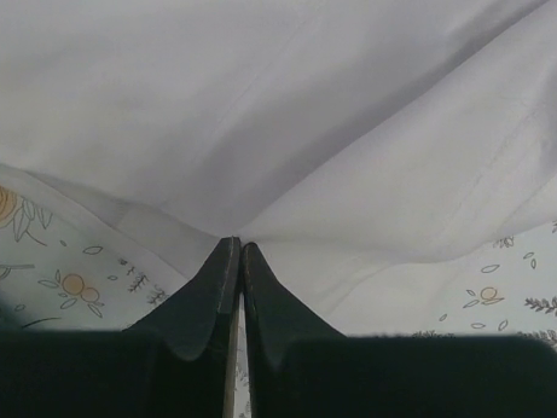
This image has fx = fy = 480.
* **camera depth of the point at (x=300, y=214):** 0.19 meters
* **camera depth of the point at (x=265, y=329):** 0.08 meters
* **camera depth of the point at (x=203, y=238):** 0.22 meters
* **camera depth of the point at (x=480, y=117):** 0.18 meters
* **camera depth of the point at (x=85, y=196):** 0.22 meters
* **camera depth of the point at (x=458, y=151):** 0.19 meters
